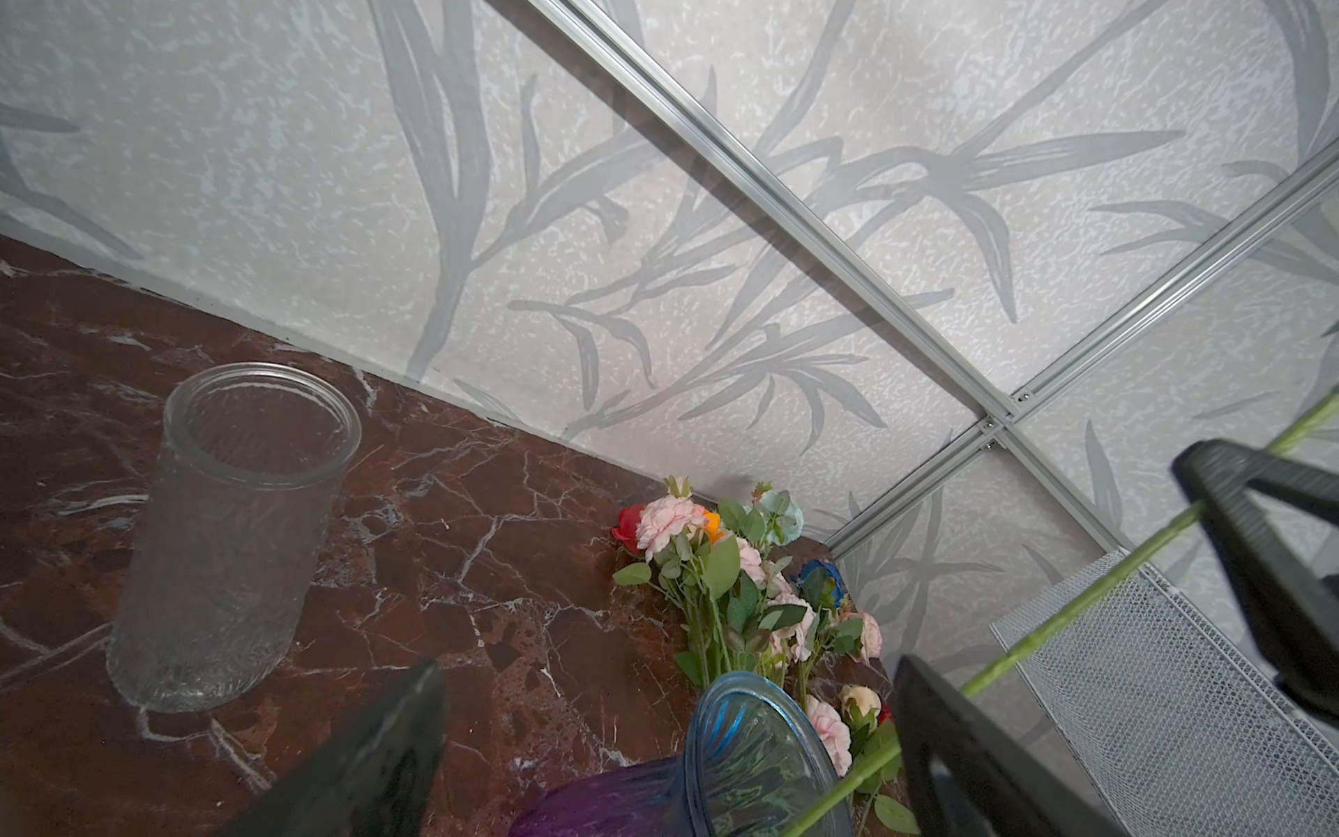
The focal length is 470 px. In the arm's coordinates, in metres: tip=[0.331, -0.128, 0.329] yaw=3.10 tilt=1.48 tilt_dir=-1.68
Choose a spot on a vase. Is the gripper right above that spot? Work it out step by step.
Vase: at (750, 774)
Where the gripper would land: below the image
Offset right in the image ≈ 0.148 m
Offset up in the image ≈ 0.058 m
Image right, in the arm's axes = (cos(yaw), sin(yaw)) = (cos(3.10), sin(3.10)) = (-0.999, 0.042)
Image up, in the arm's axes = (-sin(yaw), cos(yaw)) = (-0.042, -0.999)
Move = offset right × image right + offset up × image up = 0.148 × (-0.999, 0.042) + 0.058 × (-0.042, -0.999) = (-0.150, -0.052) m
Target = tip + move = (0.331, -0.128) + (-0.150, -0.052) = (0.181, -0.180) m
Length of the move = √((-0.150)² + (-0.052)²) = 0.159 m
Lined up (within 0.02 m)? 0.159 ≥ 0.02, so no
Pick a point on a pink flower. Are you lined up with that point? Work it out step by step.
Pink flower: at (671, 515)
Where the gripper would land: below the image
Offset right in the image ≈ 0.172 m
Offset up in the image ≈ 0.325 m
Image right, in the arm's axes = (cos(yaw), sin(yaw)) = (cos(3.10), sin(3.10)) = (-0.999, 0.042)
Image up, in the arm's axes = (-sin(yaw), cos(yaw)) = (-0.042, -0.999)
Move = offset right × image right + offset up × image up = 0.172 × (-0.999, 0.042) + 0.325 × (-0.042, -0.999) = (-0.185, -0.317) m
Target = tip + move = (0.331, -0.128) + (-0.185, -0.317) = (0.146, -0.445) m
Length of the move = √((-0.185)² + (-0.317)²) = 0.367 m
Lined up (within 0.02 m)? 0.367 ≥ 0.02, so no
